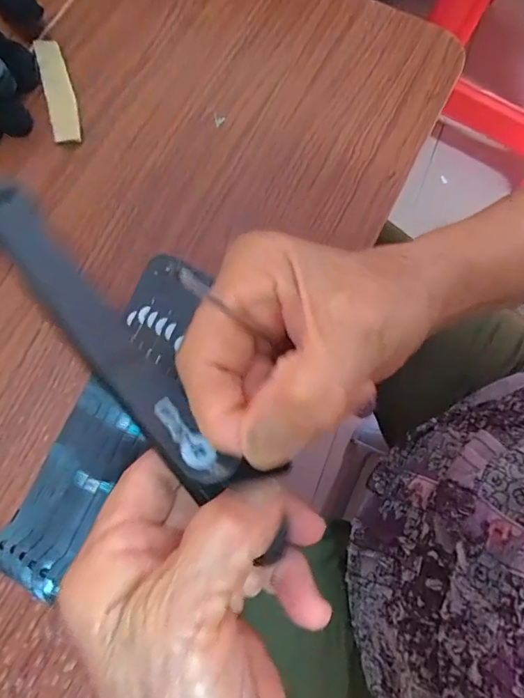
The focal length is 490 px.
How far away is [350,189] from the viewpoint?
13.32 inches

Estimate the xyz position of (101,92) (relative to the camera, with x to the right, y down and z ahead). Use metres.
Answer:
(-0.115, -0.184, 0.349)

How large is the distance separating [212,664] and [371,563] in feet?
0.715

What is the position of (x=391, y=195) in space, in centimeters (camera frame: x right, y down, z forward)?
(8.8, -10.5, 33.3)

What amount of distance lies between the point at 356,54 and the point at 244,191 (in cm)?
14.3

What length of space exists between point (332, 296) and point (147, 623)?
10.9cm

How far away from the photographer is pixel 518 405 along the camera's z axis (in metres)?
0.350

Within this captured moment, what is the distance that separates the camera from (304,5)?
37.2 cm

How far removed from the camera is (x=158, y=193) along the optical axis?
1.089 feet

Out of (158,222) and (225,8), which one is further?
(225,8)

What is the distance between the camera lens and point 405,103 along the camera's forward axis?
1.150 feet

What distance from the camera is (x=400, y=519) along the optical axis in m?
0.322

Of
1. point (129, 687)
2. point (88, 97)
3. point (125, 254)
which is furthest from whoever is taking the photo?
point (88, 97)

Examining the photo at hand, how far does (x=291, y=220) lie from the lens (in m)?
0.339

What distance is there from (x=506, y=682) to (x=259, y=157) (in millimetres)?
320

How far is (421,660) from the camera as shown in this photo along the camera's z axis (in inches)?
10.17

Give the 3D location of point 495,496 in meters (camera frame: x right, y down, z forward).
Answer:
(0.126, 0.079, 0.263)

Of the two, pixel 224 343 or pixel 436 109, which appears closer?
pixel 224 343

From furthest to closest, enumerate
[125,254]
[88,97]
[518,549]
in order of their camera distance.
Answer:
[88,97]
[125,254]
[518,549]

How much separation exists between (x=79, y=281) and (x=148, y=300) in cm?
9.1

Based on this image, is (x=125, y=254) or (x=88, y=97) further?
(x=88, y=97)

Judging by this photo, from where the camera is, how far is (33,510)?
277mm

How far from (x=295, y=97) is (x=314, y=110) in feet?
0.053
